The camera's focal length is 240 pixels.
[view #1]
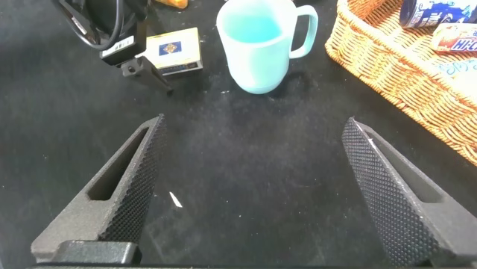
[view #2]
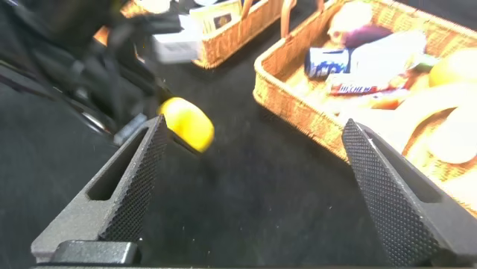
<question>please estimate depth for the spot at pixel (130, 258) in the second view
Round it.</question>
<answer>6 cm</answer>
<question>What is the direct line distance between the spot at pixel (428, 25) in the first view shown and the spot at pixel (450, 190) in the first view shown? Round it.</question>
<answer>20 cm</answer>
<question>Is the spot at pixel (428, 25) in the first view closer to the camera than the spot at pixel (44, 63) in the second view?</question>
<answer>no</answer>
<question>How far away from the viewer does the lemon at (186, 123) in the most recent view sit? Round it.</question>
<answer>28 cm</answer>
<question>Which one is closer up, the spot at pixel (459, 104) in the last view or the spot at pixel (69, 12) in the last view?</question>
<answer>the spot at pixel (69, 12) in the last view</answer>
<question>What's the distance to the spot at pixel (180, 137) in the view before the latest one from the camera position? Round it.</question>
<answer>30 cm</answer>
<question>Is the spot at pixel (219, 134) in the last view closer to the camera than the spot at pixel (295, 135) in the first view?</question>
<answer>no</answer>
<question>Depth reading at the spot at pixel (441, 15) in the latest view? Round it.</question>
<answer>53 cm</answer>
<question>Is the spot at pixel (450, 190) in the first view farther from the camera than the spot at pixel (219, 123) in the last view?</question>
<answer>no</answer>
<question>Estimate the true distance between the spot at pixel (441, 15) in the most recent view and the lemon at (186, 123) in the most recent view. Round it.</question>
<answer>63 cm</answer>
